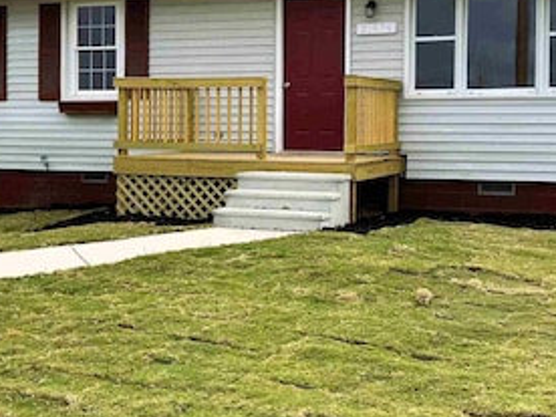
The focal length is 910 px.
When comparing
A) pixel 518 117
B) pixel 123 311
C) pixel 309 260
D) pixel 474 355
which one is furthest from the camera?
pixel 518 117

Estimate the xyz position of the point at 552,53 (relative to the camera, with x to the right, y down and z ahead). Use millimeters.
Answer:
(2860, -1617, 9413)

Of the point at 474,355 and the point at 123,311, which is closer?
the point at 474,355

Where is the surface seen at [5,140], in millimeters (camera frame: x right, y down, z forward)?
(-3546, -895, 11798)

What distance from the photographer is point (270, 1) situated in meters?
10.6

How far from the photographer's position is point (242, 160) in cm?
949

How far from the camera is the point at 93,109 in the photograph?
36.8 ft

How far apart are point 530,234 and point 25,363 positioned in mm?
5373

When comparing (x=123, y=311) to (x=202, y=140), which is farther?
(x=202, y=140)

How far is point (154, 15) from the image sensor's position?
11048 millimetres

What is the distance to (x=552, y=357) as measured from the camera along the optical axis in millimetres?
4459

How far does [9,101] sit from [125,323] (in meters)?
7.43

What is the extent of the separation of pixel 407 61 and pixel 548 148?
1.79m

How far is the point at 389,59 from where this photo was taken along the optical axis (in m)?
10.1

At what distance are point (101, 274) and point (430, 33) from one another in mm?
5182

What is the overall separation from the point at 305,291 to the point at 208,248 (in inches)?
66.7

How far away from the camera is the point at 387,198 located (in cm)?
1018

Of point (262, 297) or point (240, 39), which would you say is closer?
point (262, 297)

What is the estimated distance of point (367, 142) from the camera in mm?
9105

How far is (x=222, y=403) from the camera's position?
12.2 feet

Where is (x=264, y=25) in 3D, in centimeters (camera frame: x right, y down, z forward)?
(-15, -216, 1061)

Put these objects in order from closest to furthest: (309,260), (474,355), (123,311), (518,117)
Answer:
1. (474,355)
2. (123,311)
3. (309,260)
4. (518,117)

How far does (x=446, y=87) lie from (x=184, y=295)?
5206 mm
